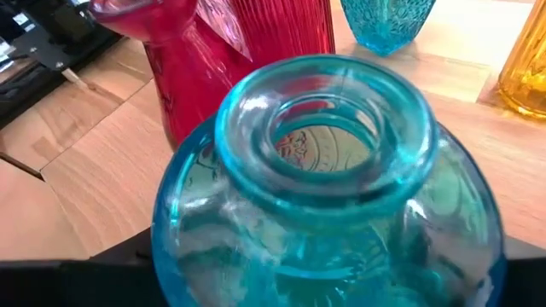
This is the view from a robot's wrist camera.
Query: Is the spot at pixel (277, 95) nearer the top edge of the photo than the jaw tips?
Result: Yes.
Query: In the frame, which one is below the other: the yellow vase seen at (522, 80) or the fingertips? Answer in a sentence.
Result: The fingertips appear below the yellow vase seen at (522, 80) in the frame.
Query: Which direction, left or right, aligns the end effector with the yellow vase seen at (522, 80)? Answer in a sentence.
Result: To reach the yellow vase seen at (522, 80), the hand has to go right.
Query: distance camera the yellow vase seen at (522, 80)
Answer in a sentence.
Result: From the lens, the yellow vase seen at (522, 80) is about 7.1 inches away.
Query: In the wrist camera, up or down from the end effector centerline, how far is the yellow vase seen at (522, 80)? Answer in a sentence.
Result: In end-effector coordinates, the vertical delta from the gripper's pointing axis to the yellow vase seen at (522, 80) is 1.5 inches up.
